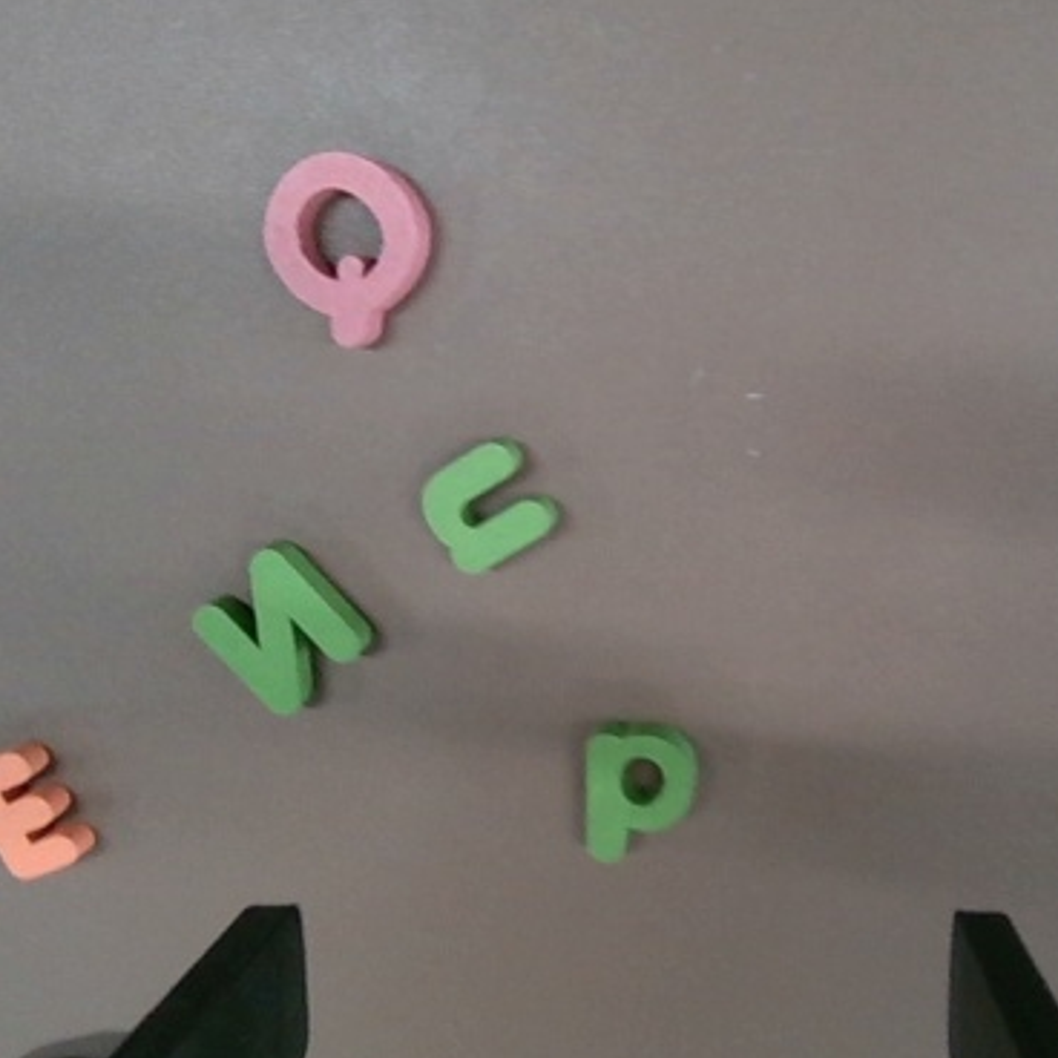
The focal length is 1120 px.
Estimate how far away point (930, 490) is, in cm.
24.1
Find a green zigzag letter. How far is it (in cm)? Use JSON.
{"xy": [294, 610], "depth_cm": 25.1}
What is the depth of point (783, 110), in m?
0.224
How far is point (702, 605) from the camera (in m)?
0.251
